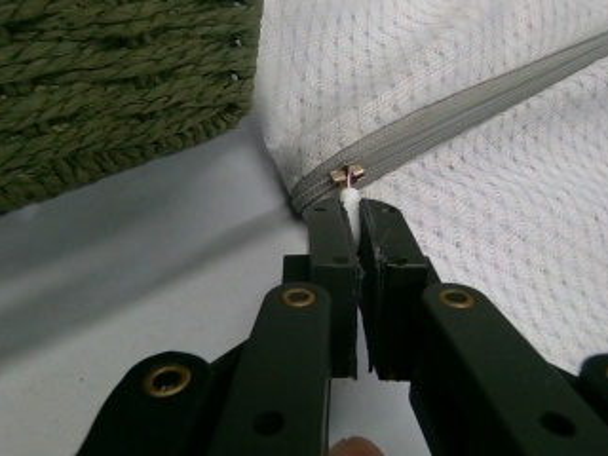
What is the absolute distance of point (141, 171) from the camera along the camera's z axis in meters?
0.119

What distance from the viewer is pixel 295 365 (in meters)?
0.057

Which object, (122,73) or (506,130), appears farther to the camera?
(506,130)

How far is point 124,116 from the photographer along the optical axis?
10.1 cm

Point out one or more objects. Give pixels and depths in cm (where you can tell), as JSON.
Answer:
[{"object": "small metal slider", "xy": [344, 175], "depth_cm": 10.5}, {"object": "grey zipper", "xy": [496, 94]}]

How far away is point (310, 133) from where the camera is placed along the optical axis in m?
0.113

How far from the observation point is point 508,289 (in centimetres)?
11.0

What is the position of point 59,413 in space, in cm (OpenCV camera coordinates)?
(-5.2, 3.9, 8.8)

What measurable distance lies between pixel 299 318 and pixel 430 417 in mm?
27

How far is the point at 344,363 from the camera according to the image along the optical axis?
0.251 ft

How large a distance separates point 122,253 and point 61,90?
41 millimetres

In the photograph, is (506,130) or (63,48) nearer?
(63,48)

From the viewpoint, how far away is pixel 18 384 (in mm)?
88

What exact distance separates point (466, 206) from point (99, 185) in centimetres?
10.4

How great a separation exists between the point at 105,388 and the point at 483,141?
0.126 meters

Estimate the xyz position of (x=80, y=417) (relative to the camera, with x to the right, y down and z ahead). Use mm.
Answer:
(-48, 41, 89)

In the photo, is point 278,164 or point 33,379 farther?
point 278,164

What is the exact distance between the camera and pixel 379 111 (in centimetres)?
11.6
